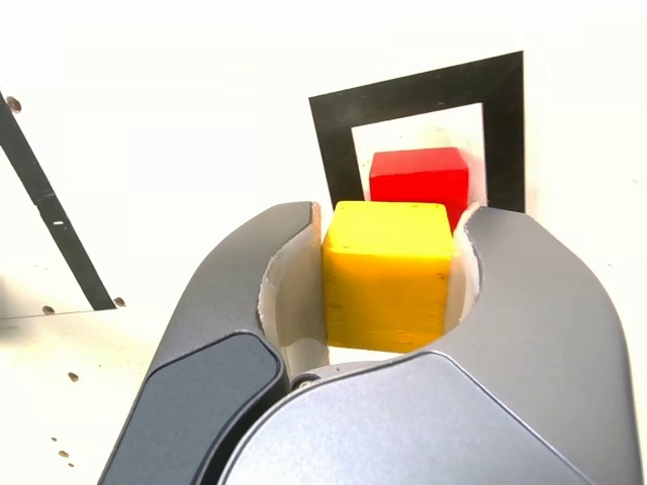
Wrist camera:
Question: Distance, the point at (572, 31) to the red cube located at (420, 179), in centimeters? Answer in JSON.
Answer: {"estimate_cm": 9.1}

Question: Find the yellow cube and give the pixel. Answer in JSON.
Answer: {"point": [386, 274]}

